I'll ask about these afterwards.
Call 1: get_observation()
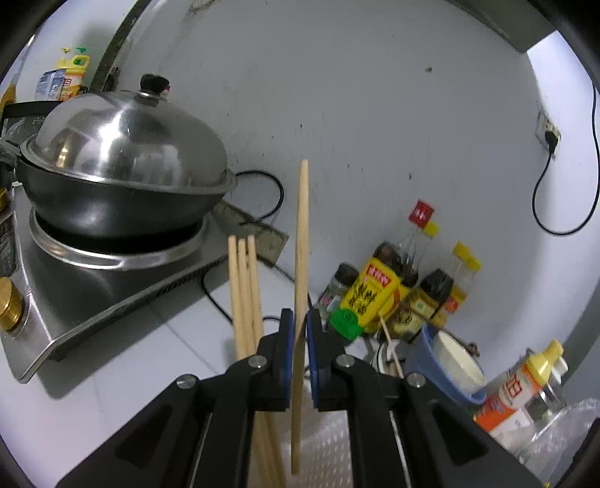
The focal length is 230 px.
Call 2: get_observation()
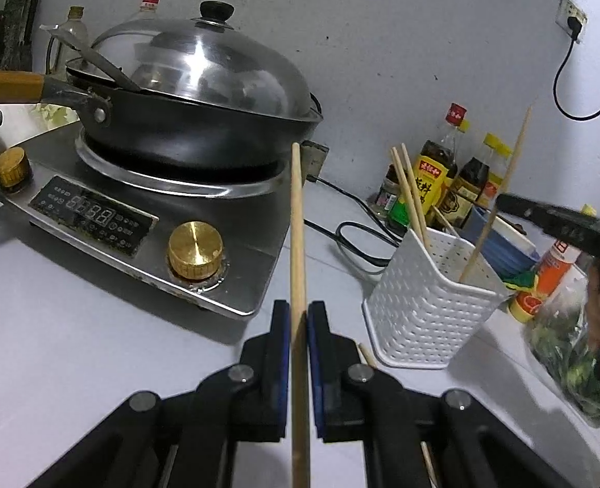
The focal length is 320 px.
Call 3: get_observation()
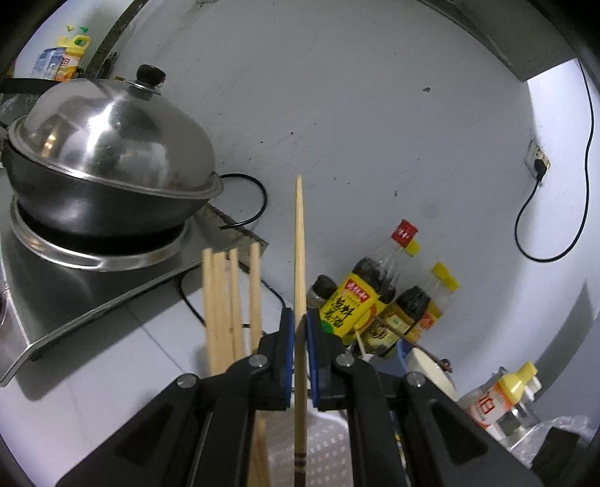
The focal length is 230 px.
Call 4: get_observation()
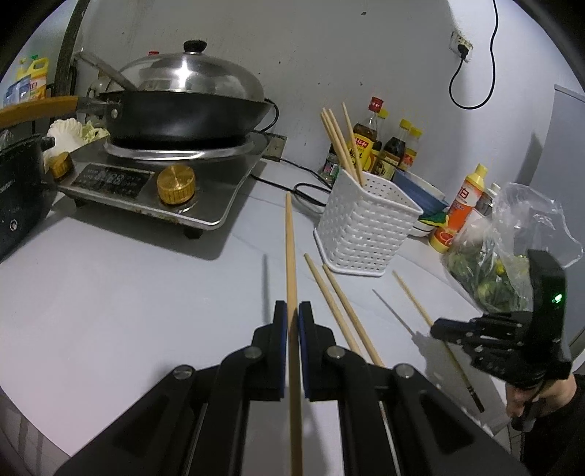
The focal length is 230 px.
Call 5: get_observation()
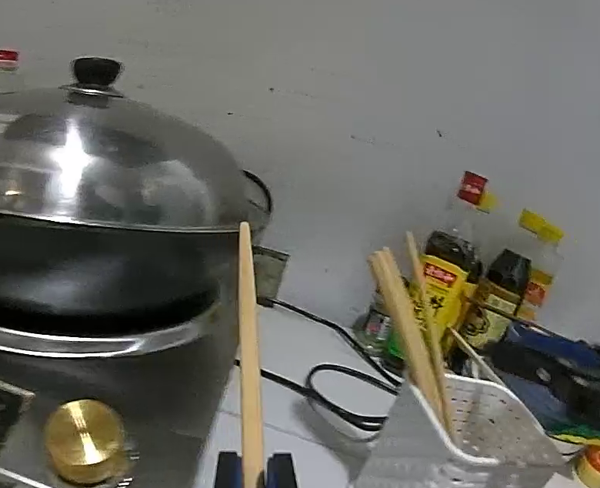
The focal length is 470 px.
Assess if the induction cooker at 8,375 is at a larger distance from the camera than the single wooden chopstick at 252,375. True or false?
True.

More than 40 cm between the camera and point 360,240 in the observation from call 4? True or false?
False.

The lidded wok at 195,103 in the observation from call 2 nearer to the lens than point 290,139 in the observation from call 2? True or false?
True.

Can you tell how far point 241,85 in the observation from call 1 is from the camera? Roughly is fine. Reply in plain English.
Roughly 40 cm from the viewpoint.

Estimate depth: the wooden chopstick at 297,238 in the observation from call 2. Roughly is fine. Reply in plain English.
15 cm from the camera.

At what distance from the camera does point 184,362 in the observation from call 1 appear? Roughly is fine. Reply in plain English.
Roughly 21 cm.

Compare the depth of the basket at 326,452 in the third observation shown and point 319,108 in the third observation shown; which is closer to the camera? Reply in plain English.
That's the basket at 326,452 in the third observation shown.

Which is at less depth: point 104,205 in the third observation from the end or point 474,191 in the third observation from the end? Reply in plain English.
Closer: point 104,205 in the third observation from the end

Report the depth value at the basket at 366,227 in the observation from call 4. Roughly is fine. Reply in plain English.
Roughly 25 cm from the viewpoint.

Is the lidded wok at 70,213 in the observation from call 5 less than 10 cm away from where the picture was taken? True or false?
False.

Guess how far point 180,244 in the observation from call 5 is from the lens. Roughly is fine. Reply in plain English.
About 27 cm.

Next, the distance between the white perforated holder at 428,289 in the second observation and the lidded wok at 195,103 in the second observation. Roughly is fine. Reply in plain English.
Best guess: 24 cm.

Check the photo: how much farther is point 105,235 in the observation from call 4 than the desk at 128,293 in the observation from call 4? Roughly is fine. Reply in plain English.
Approximately 4 cm.

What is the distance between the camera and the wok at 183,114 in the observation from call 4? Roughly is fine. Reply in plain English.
21 cm from the camera.

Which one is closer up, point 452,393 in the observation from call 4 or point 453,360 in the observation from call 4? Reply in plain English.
Pretty sure it's point 452,393 in the observation from call 4.

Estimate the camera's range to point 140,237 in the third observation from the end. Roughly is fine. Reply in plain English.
Estimated at 19 cm.

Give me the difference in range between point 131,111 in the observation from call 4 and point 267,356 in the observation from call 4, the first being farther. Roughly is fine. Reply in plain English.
Depth difference is 10 cm.

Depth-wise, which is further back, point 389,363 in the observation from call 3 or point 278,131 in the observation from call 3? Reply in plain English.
Point 278,131 in the observation from call 3 is farther.

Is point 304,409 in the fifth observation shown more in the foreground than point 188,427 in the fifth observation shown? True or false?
False.

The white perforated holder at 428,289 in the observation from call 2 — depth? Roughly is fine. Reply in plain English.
The camera is 26 cm from the white perforated holder at 428,289 in the observation from call 2.

